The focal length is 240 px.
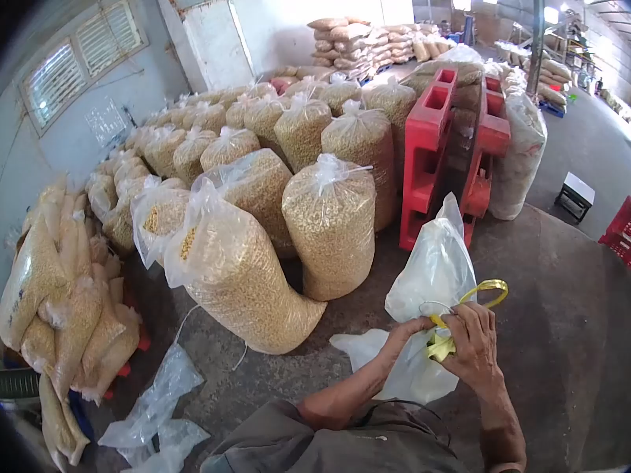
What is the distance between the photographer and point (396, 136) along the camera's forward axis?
1.551 meters

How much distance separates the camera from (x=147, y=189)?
3.975 ft

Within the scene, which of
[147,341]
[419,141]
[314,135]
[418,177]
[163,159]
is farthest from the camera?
[163,159]

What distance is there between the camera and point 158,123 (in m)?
2.838

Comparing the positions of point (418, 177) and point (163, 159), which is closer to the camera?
point (418, 177)

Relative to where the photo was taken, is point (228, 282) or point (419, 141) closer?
point (228, 282)

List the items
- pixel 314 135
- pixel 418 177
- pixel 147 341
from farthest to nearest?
pixel 147 341
pixel 314 135
pixel 418 177

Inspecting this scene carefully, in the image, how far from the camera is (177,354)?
1514mm

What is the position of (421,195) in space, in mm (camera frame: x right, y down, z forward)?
(548, -216, 1171)

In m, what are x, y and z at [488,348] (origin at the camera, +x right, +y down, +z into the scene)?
(0.264, 0.176, 0.276)

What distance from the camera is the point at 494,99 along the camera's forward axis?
0.936m

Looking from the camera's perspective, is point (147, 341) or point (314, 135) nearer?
point (314, 135)

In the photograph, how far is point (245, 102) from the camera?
1.972m

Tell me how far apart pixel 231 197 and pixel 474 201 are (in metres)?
1.289

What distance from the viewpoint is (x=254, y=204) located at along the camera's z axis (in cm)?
126.5

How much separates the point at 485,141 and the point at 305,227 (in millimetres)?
871

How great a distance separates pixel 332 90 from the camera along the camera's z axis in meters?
1.708

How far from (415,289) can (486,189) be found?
43.28 inches

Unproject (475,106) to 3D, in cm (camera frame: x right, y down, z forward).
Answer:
(144.6, -121.9, 163.9)

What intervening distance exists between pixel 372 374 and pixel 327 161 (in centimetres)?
87.0

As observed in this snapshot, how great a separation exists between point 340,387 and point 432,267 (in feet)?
0.862

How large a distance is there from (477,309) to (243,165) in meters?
1.393

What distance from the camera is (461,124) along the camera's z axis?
5.695ft
